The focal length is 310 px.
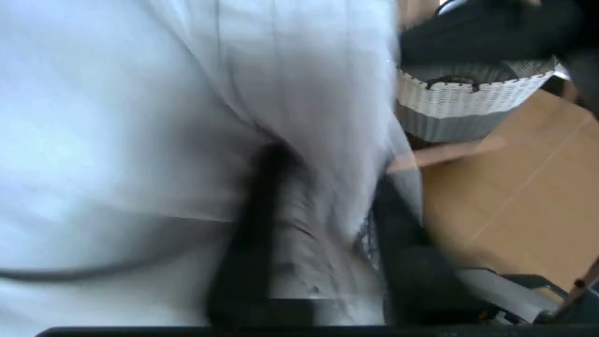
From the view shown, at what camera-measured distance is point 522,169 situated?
1.005m

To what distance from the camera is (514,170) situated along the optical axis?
101.1 cm

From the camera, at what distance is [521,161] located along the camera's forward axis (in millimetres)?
1002
